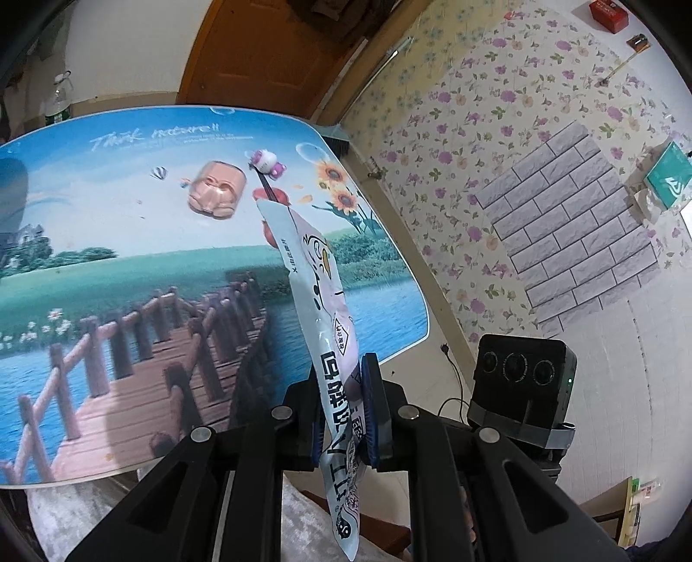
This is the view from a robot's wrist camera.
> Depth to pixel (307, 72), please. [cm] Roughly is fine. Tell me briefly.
About 111 cm from the camera.
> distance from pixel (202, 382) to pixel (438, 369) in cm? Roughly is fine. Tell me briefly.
105 cm
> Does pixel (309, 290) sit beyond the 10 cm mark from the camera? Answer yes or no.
no
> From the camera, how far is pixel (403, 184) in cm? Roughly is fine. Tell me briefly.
Looks like 119 cm.
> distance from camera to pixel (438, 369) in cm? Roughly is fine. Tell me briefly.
103 cm or so.
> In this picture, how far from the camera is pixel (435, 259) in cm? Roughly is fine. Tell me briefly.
About 113 cm.
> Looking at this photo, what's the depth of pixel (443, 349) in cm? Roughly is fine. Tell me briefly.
Looks like 110 cm.
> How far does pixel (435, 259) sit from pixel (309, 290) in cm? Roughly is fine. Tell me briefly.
115 cm
